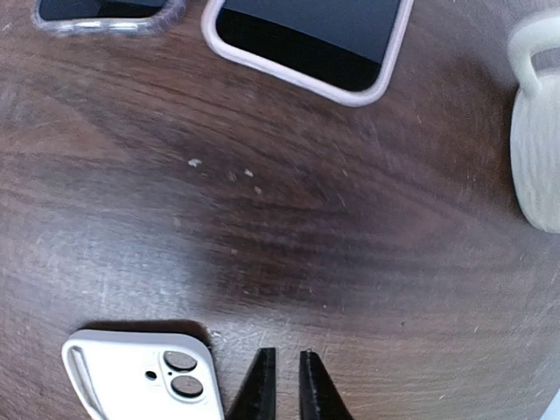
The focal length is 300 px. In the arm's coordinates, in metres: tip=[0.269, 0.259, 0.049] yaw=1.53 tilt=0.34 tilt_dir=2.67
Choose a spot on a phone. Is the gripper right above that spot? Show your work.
Phone: at (333, 47)
Going straight down, the gripper lands at: (277, 321)
Error right in the image ≈ 0.023 m
Error up in the image ≈ 0.115 m
Image right, in the arm's axes = (cos(yaw), sin(yaw)) = (cos(1.53), sin(1.53)) = (0.041, 0.999)
Image up, in the arm's axes = (-sin(yaw), cos(yaw)) = (-0.999, 0.041)
Move = error right × image right + error up × image up = 0.023 × (0.041, 0.999) + 0.115 × (-0.999, 0.041) = (-0.114, 0.028) m
Goal = tip + move = (0.269, 0.259) + (-0.114, 0.028) = (0.155, 0.287) m
Length of the move = √((-0.114)² + 0.028²) = 0.117 m
Lined up (within 0.02 m)? 0.117 ≥ 0.02, so no
